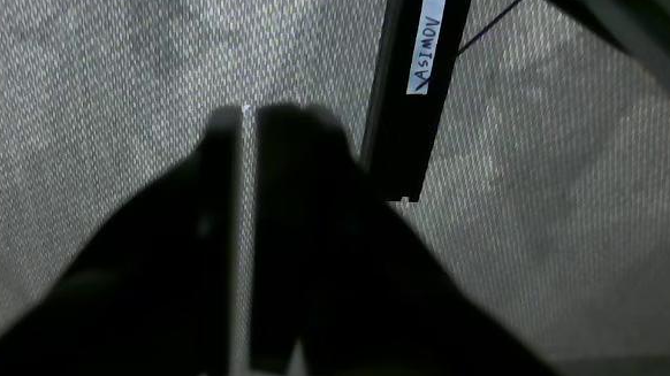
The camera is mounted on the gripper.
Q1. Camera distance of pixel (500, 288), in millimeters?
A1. 808 millimetres

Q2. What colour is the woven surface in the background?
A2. Grey.

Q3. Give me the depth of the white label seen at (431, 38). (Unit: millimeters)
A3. 572 millimetres

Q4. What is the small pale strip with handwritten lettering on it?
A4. A label.

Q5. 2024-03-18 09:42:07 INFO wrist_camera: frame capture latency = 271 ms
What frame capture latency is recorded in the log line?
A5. 271 ms.

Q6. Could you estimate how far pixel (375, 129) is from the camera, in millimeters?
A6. 633 millimetres

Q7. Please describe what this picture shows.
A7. A close-up view shows a slim black object bearing a labelled strip on a grey woven surface, with blurred dark gripper parts in the foreground.

